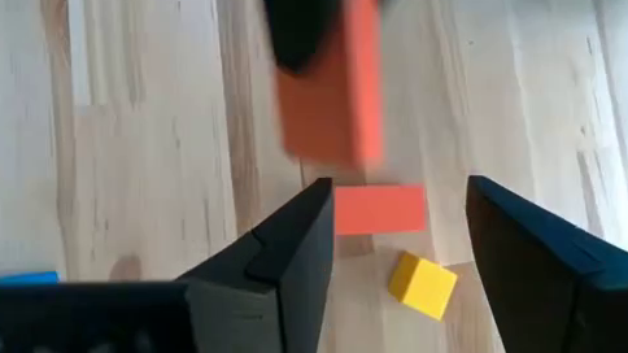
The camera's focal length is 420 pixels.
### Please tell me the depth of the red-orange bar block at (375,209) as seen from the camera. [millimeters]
The depth is 263 mm.

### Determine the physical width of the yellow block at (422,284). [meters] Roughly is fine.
Somewhere near 0.04 m.

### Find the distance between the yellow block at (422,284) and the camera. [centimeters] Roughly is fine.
The yellow block at (422,284) sits about 26 cm away.

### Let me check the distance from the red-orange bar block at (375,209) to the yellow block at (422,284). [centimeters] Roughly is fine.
Approximately 6 cm.

